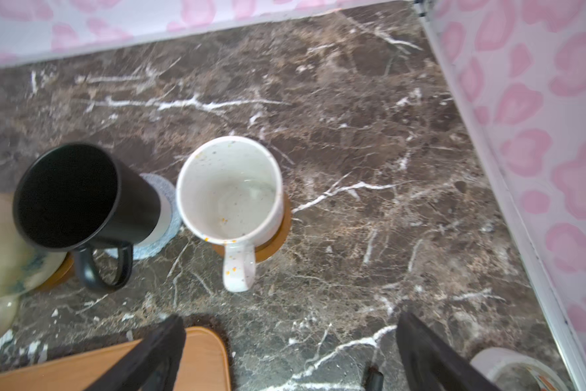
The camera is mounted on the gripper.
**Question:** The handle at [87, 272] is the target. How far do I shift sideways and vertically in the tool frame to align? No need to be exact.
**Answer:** 166mm to the left and 46mm down.

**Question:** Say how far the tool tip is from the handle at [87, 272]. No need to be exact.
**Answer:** About 190mm.

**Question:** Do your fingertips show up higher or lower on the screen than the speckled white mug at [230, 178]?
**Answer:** Lower.

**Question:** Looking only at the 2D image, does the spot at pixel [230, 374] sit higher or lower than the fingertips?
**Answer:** Lower.

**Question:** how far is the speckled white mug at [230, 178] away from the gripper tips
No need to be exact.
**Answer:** About 191mm.

